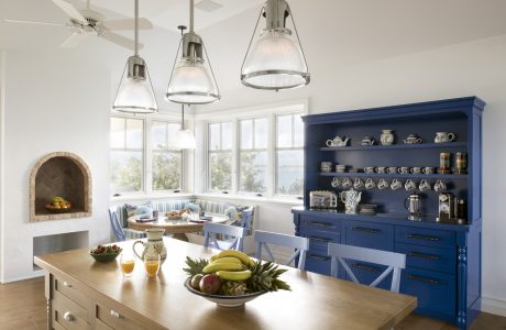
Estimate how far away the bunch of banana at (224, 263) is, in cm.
170.2
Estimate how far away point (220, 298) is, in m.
1.568
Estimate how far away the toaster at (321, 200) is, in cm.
461.3
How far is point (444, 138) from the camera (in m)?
3.852
